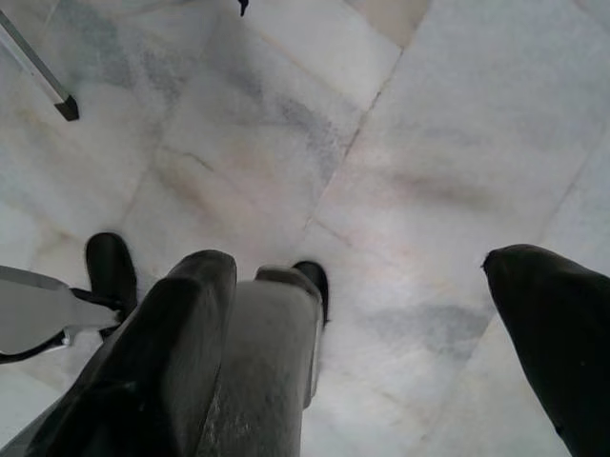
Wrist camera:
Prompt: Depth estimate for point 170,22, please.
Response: Around 623 millimeters.

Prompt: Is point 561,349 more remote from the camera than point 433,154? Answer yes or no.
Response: No.

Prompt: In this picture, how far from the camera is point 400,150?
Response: Around 616 millimeters.

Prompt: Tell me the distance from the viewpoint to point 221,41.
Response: Around 621 millimeters.

